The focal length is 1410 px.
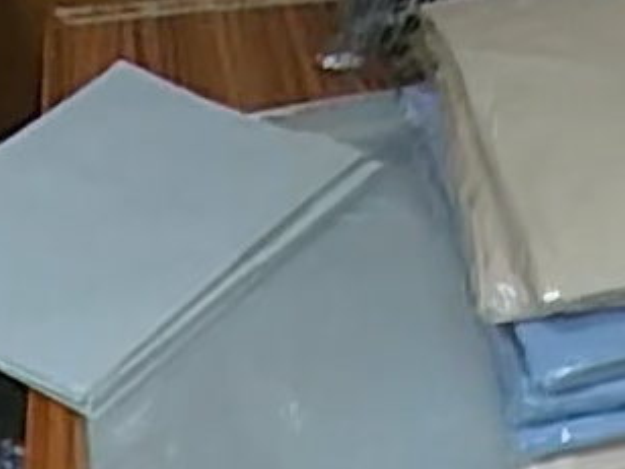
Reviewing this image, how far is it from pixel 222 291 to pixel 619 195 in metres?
0.25

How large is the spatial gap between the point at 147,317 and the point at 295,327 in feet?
0.27

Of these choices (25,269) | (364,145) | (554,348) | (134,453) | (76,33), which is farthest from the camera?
(76,33)

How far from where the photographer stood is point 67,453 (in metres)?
0.73

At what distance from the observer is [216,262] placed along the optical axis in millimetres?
810

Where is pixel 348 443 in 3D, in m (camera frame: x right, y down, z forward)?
(0.018, 0.102, 0.697)

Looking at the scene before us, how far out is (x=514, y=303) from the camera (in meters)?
0.64

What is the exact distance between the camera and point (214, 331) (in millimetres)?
767

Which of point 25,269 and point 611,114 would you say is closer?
point 611,114

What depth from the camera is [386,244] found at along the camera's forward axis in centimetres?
83.7

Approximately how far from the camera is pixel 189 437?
2.330ft

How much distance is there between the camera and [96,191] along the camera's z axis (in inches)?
34.21

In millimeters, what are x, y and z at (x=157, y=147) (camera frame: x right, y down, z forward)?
(-99, -56, 898)

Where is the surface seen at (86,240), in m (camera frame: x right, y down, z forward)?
(-0.132, 0.003, 0.829)

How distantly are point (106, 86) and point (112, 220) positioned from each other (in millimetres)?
164

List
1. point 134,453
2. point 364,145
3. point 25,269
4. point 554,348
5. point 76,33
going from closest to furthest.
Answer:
1. point 554,348
2. point 134,453
3. point 25,269
4. point 364,145
5. point 76,33

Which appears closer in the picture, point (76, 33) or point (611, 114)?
point (611, 114)

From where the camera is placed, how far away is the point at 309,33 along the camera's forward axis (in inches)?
42.85

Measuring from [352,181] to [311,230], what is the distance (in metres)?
0.05

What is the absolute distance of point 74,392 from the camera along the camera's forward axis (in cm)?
74.1

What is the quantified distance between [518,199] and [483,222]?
0.109ft

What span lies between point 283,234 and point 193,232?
54 mm

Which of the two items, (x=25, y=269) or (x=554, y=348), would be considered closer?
(x=554, y=348)
